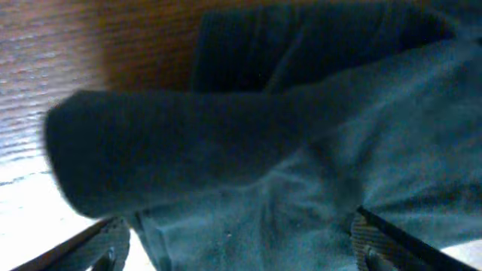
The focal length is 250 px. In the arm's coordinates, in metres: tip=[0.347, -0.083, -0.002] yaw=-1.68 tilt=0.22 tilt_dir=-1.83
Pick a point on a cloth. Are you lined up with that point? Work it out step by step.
Cloth: at (286, 173)
Spot straight below the gripper: (237, 213)
Offset right in the picture ≈ 0.019 m
Offset up in the picture ≈ 0.017 m
Picture right, in the arm's axes = (cos(yaw), sin(yaw)) = (cos(-1.68), sin(-1.68)) = (-0.109, -0.994)
Picture up, in the arm's axes = (-sin(yaw), cos(yaw)) = (0.994, -0.109)
Move = offset right * picture right + offset up * picture up = 0.019 * (-0.109, -0.994) + 0.017 * (0.994, -0.109) = (0.015, -0.021) m
Target = tip + move = (0.347, -0.083) + (0.015, -0.021) = (0.362, -0.104) m
Length of the move = sqrt(0.015^2 + (-0.021)^2) = 0.026 m
Lined up (within 0.02 m)? 0.026 >= 0.02, so no
